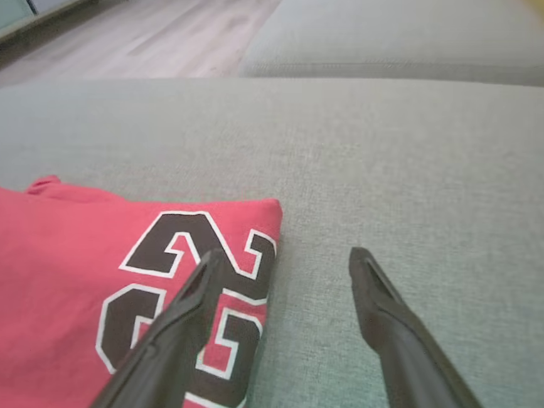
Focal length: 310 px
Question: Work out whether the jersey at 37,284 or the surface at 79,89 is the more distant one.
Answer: the surface at 79,89

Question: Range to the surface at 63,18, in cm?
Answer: Its depth is about 252.5 cm.

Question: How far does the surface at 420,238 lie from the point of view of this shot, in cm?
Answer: 18.5 cm or so.

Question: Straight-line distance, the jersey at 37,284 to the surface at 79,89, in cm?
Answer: Estimated: 37.4 cm.

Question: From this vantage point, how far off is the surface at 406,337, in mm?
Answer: 67 mm, roughly.

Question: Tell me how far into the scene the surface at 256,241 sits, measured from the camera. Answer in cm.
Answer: 16.5 cm or so.

